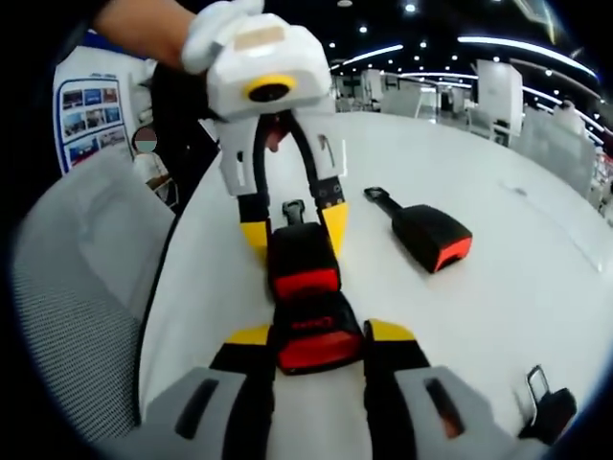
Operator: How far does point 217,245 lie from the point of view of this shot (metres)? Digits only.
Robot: 0.217
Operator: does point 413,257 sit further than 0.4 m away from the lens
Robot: nope
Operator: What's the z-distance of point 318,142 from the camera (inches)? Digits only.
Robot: 5.5
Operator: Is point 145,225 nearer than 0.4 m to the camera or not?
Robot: yep
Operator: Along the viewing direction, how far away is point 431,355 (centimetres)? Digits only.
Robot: 9.6
